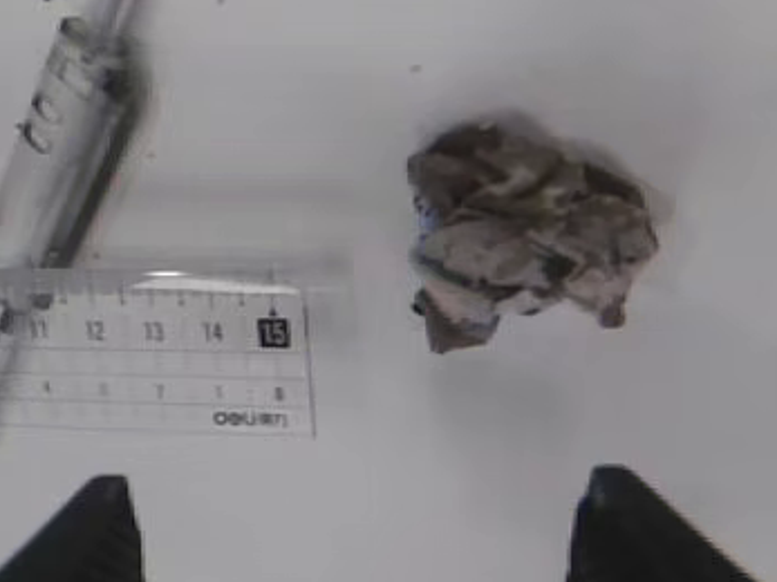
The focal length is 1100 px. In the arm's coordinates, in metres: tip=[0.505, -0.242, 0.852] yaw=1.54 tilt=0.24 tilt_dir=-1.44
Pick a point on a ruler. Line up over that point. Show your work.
Ruler: pixel (126, 350)
Where the gripper would land: (411, 316)
Gap right in the picture: about -0.049 m
Gap up in the picture: about -0.016 m
Picture right, in the arm's axes = (cos(yaw), sin(yaw)) = (cos(1.54), sin(1.54)) = (0.031, 1.000)
Picture up, in the arm's axes = (-sin(yaw), cos(yaw)) = (-1.000, 0.031)
Move = gap right * picture right + gap up * picture up = -0.049 * (0.031, 1.000) + (-0.016) * (-1.000, 0.031) = (0.014, -0.049) m
Goal = tip + move = (0.505, -0.242) + (0.014, -0.049) = (0.519, -0.291) m
Distance to move = sqrt(0.014^2 + (-0.049)^2) = 0.051 m
Lined up before the move (within 0.02 m)? 0.051 >= 0.02, so no
